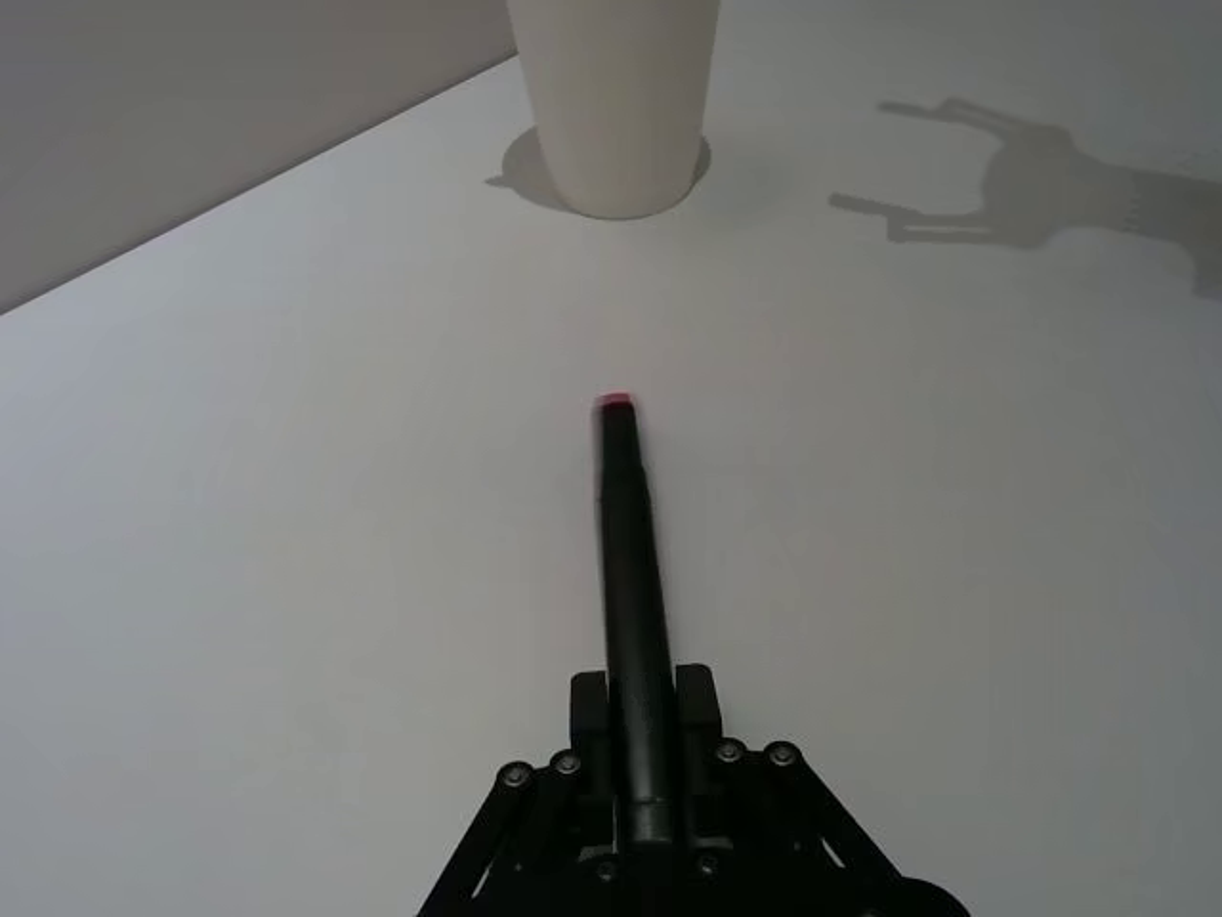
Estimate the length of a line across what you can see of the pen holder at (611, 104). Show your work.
True size: about 6.7 cm
Opposite edges: (529, 101), (702, 113)
Size in pixels = sqrt((702 - 529)^2 + (113 - 101)^2) = 173 px
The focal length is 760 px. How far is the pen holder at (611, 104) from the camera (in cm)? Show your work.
Distance from the camera = focal length * true size / size in pixels = 760 * 6.7 / 173 = 29.4 cm
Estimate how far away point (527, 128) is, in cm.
37.1
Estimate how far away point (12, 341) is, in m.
0.282
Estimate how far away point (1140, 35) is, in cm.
39.8
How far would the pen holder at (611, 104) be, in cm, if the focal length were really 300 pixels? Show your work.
Distance from the camera = focal length * true size / size in pixels = 300 * 6.7 / 173 = 11.6 cm
